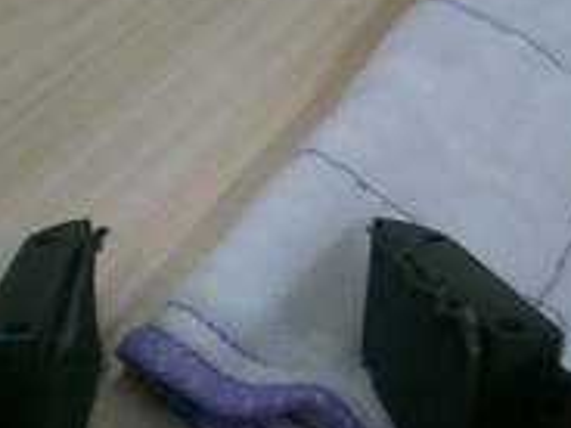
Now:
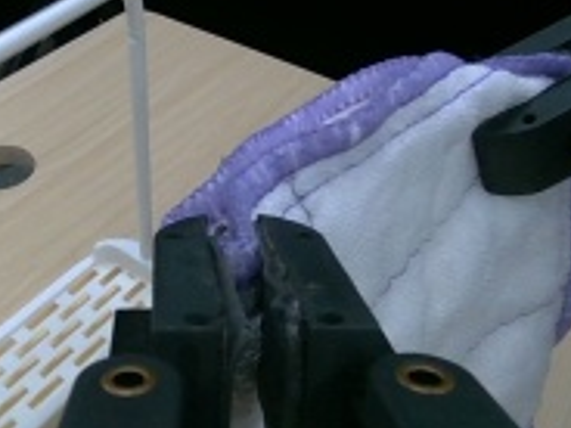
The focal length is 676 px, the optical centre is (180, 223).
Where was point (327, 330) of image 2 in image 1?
on the gripper
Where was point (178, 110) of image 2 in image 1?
out of view
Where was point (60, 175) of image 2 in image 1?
out of view
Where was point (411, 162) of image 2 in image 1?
moved
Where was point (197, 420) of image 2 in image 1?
on the gripper
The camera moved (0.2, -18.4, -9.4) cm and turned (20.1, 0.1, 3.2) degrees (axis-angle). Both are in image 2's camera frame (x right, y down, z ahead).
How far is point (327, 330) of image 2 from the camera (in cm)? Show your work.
Match in image 1: it moves with the camera, so can't triangulate
Depth ≈ 7.3 cm
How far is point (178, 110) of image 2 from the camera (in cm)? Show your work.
Match in image 1: out of view, so can't triangulate
Depth ≈ 53.2 cm
